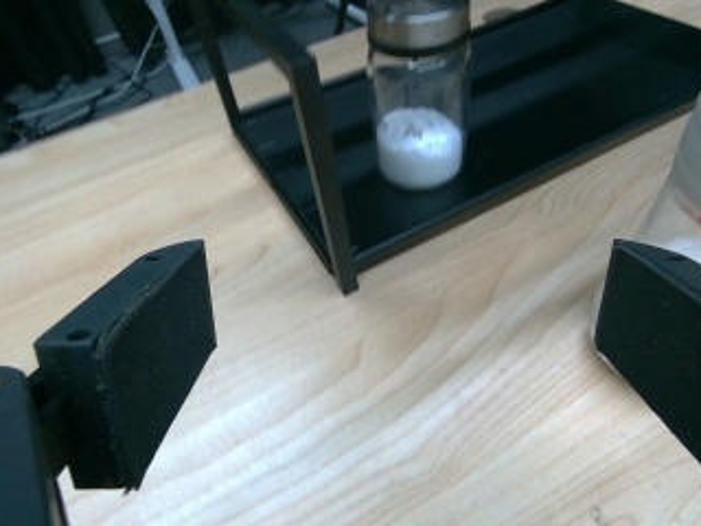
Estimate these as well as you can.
1. Please tell me the depth of point x=340, y=130 as seen from the camera. Use inches. Digits only.
13.1
2. Locate the rack shelf with one point.
x=515, y=132
3. At which pixel can you see a small jar, and how far away, in inches?
x=419, y=93, 9.9 in
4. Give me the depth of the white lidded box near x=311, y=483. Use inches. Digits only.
White lidded box not found.
